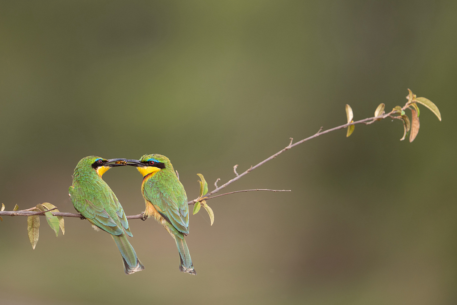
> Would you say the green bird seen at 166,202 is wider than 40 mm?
Yes.
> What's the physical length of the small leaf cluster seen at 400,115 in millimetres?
119 mm.
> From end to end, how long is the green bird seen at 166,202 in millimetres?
151 mm.
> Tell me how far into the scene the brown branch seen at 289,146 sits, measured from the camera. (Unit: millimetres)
696 mm.
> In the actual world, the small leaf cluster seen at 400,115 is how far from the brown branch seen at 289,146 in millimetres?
155 mm.
